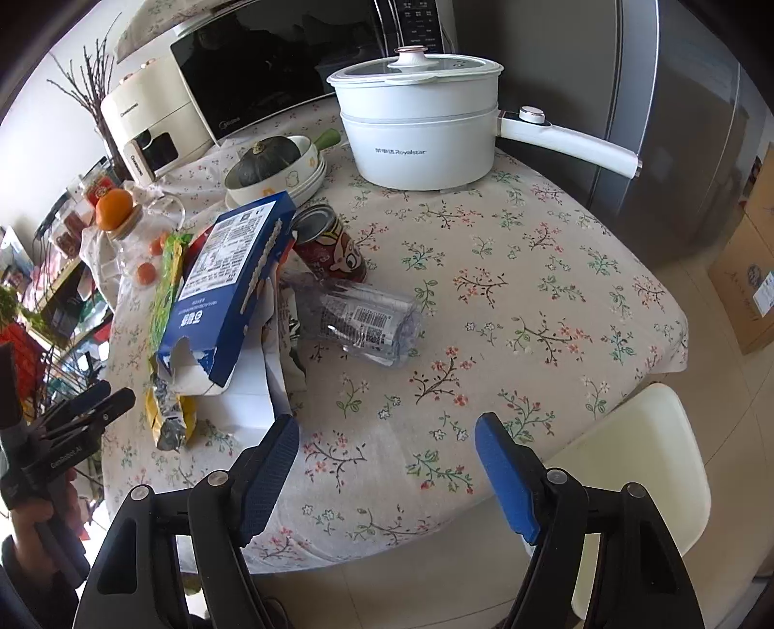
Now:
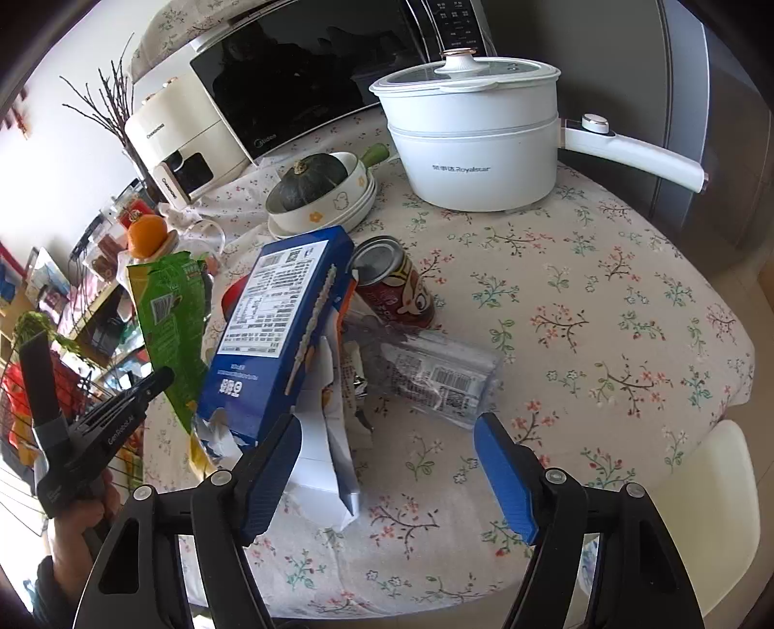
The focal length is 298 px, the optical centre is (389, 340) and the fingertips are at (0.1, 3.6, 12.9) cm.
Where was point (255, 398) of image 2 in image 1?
[214, 317]
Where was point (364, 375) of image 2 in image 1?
[298, 318]
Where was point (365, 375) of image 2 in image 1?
[298, 318]
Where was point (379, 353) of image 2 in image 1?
[313, 307]
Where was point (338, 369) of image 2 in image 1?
[276, 311]
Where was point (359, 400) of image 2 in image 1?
[293, 341]
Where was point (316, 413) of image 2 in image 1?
[256, 348]
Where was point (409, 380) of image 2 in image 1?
[335, 320]
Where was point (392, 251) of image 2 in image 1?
[326, 217]
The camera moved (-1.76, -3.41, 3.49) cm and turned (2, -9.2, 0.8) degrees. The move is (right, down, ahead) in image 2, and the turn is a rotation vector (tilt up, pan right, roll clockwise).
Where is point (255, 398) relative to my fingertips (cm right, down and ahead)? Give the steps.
In image 1: (214, 317)
Lens distortion: too large to triangulate
Depth ≈ 15.5 cm
Right of the camera ≈ -7.6 cm
Down from the camera ≈ 3.3 cm
From the fingertips = (right, down, depth) - fingertips = (-7.6, 3.3, 15.5) - (0.1, 3.6, 12.9) = (-7.7, -0.3, 2.6) cm
Would closing now pinch that exact spot? no
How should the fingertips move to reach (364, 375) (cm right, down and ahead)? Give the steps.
In image 1: (298, 318)
Lens distortion: small
Without the rotation = (298, 318) rotated by (-2, 9.2, -0.8) degrees = (348, 330)
Parallax in y = 330 - 375 = -45 px
Pixels from centre = 330 - 340 = -10 px
Depth = (focal length * move down - pixels from centre * move ahead) / parallax = (298 * (-3.41) - (-10) * 3.49) / (-45) = (-1016.18 - (-34.9)) / (-45) = -981.28 / (-45) = 21.8 cm
Right of the camera = (x - centre x) * depth / focal length = (364 - 389) * 21.8 / 298 = -1.8 cm
Down from the camera = (y - centre y) * depth / focal length = (375 - 340) * 21.8 / 298 = 2.6 cm
From the fingertips = (right, down, depth) - fingertips = (-1.8, 2.6, 21.8) - (0.1, 3.6, 12.9) = (-1.9, -1.0, 8.9) cm
Would closing now pinch that exact spot? no
